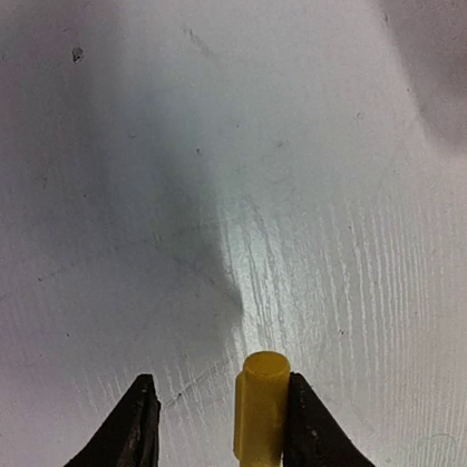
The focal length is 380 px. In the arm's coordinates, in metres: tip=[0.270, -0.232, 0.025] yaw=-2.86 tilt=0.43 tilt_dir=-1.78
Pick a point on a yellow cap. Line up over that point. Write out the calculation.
Yellow cap: at (263, 402)
Spot straight below the gripper: (225, 387)
Error right in the image ≈ 0.006 m
Error up in the image ≈ 0.005 m (measured in the arm's xy plane; from this camera angle, the point appears below the landing spot)
Image right, in the arm's axes = (cos(yaw), sin(yaw)) = (cos(-2.86), sin(-2.86)) = (-0.961, -0.278)
Image up, in the arm's axes = (-sin(yaw), cos(yaw)) = (0.278, -0.961)
Move = error right × image right + error up × image up = 0.006 × (-0.961, -0.278) + 0.005 × (0.278, -0.961) = (-0.004, -0.006) m
Goal = tip + move = (0.270, -0.232) + (-0.004, -0.006) = (0.266, -0.238) m
Distance to move = √((-0.004)² + (-0.006)²) = 0.007 m
Lined up to begin with (within 0.02 m)? 0.007 < 0.02, so yes
